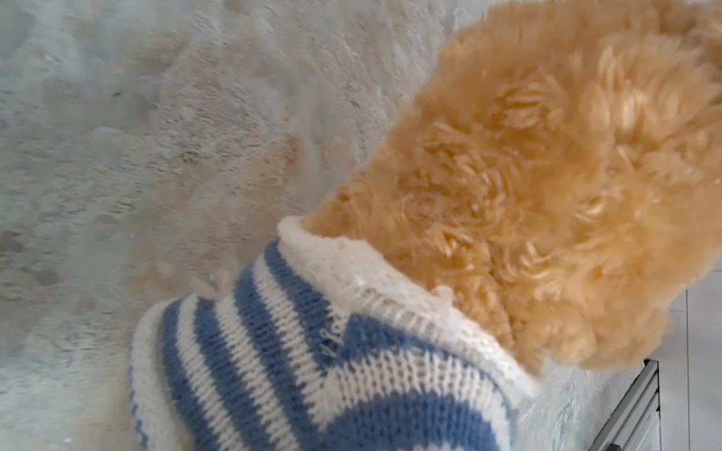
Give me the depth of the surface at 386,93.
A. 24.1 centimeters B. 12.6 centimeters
A.
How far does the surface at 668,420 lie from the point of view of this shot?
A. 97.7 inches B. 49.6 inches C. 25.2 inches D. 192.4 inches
C.
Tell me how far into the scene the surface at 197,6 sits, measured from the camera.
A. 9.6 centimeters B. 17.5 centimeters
B.
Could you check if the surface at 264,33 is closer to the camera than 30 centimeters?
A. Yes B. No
A.
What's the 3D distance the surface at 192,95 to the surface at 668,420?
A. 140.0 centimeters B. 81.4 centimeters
B.
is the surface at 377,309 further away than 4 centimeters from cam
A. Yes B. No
A.
